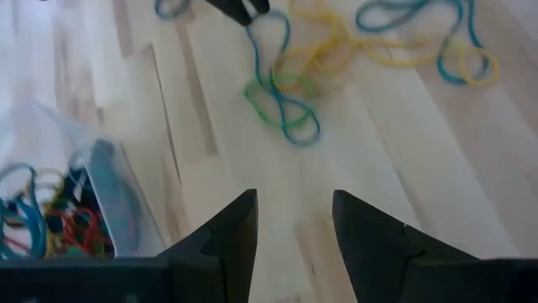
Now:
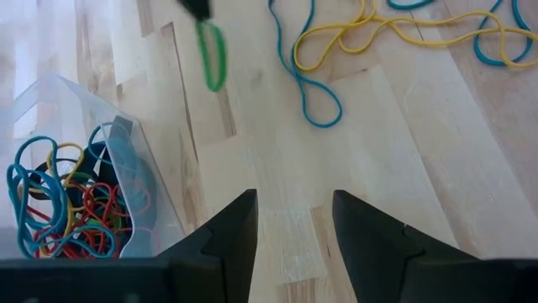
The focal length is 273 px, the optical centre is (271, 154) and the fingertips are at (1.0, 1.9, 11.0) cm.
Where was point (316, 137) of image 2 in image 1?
[295, 153]
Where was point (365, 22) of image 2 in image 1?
[338, 43]
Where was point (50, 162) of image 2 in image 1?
[28, 191]
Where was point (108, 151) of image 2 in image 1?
[89, 176]
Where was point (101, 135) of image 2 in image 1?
[80, 160]
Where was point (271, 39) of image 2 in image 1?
[248, 61]
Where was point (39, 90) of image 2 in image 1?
[16, 117]
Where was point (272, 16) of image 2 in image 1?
[249, 39]
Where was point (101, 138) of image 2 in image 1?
[80, 163]
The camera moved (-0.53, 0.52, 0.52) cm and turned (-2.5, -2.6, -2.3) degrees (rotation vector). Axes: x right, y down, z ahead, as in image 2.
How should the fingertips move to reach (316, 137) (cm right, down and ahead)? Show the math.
In image 1: (295, 153)
Lens distortion: small
With the camera's turn undone = (295, 153) rotated by (2.5, 2.6, 2.3) degrees = (308, 142)
Shift in x = 308 − 316 = -8 px, too small to triangulate
Estimated depth ≈ 21.8 cm
Right of the camera = (x − centre x) × depth / focal length = (316 − 271) × 21.8 / 273 = 3.6 cm
Down from the camera = (y − centre y) × depth / focal length = (137 − 154) × 21.8 / 273 = -1.4 cm
Offset = (right, down, depth) − fingertips = (3.6, -1.4, 21.8) − (1.0, 1.9, 11.0) = (2.6, -3.3, 10.8) cm
Between the fingers? no
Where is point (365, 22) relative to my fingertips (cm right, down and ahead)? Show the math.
In image 1: (338, 43)
Lens distortion: small
With the camera's turn undone = (338, 43) rotated by (2.5, 2.6, 2.3) degrees = (358, 30)
Shift in y = 30 − 22 = 8 px, too small to triangulate
Estimated depth ≈ 22.1 cm
Right of the camera = (x − centre x) × depth / focal length = (365 − 271) × 22.1 / 273 = 7.6 cm
Down from the camera = (y − centre y) × depth / focal length = (22 − 154) × 22.1 / 273 = -10.7 cm
Offset = (right, down, depth) − fingertips = (7.6, -10.7, 22.1) − (1.0, 1.9, 11.0) = (6.6, -12.6, 11.1) cm
Between the fingers? no
